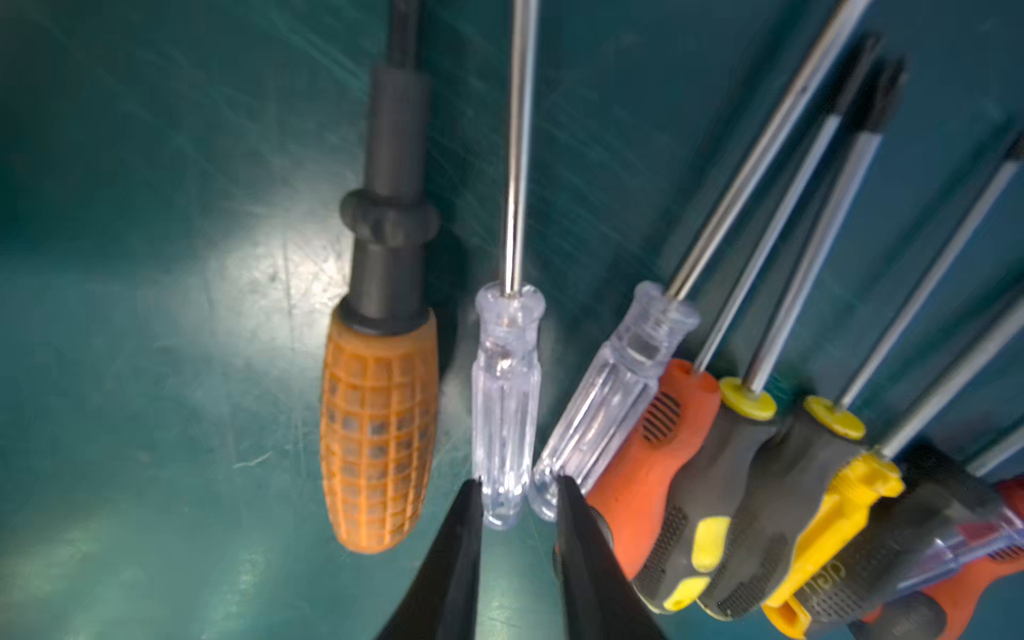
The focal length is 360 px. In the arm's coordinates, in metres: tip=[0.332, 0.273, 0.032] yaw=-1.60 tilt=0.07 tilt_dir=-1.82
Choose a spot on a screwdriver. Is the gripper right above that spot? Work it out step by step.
Screwdriver: at (378, 409)
Where the gripper would land: (525, 489)
Offset right in the image ~ -0.031 m
Offset up in the image ~ 0.040 m
Image right, in the arm's axes = (cos(yaw), sin(yaw)) = (cos(-1.60), sin(-1.60)) = (-0.029, -1.000)
Image up, in the arm's axes = (-sin(yaw), cos(yaw)) = (1.000, -0.029)
Move = offset right * image right + offset up * image up = -0.031 * (-0.029, -1.000) + 0.040 * (1.000, -0.029) = (0.041, 0.030) m
Goal = tip + move = (0.332, 0.273) + (0.041, 0.030) = (0.373, 0.303) m
Distance to move = sqrt(0.041**2 + 0.030**2) = 0.051 m
Lined up (within 0.02 m)? 0.051 >= 0.02, so no
